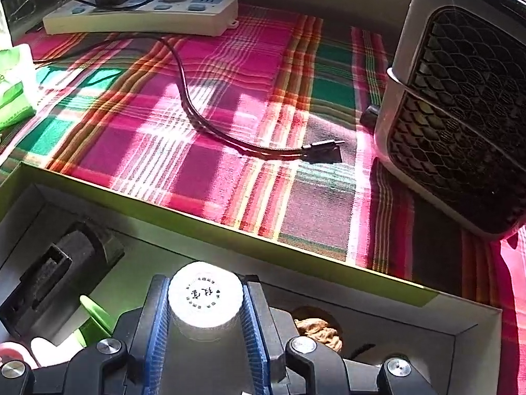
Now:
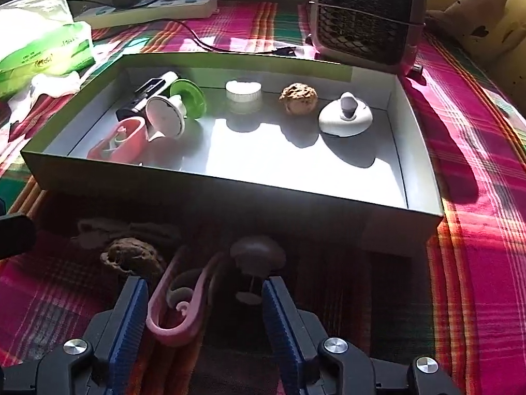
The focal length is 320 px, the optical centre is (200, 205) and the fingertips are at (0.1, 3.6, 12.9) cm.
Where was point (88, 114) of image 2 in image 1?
out of view
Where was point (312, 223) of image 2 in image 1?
out of view
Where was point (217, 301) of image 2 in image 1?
out of view
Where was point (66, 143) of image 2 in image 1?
out of view
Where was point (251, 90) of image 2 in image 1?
[218, 321]
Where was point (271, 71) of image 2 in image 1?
[268, 261]
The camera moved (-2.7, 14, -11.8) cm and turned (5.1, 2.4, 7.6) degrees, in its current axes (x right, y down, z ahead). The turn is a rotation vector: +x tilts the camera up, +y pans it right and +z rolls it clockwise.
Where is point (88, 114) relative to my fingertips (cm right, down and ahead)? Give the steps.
Same point in image 1: out of view, so can't triangulate
Depth ≈ 23.8 cm
Right of the camera ≈ -9.0 cm
Down from the camera ≈ -7.3 cm
From the fingertips = (right, down, depth) − fingertips = (-9.0, -7.3, 23.8) − (0.1, 3.6, 12.9) = (-9.1, -10.9, 10.9) cm
Is that point where the fingertips would close? no
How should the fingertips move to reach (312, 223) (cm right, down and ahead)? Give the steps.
Same point in image 1: out of view, so can't triangulate
Depth ≈ 15.0 cm
Right of the camera ≈ 5.5 cm
Down from the camera ≈ 0.9 cm
From the fingertips = (right, down, depth) − fingertips = (5.5, 0.9, 15.0) − (0.1, 3.6, 12.9) = (5.4, -2.7, 2.1) cm
Is that point where the fingertips would close? no
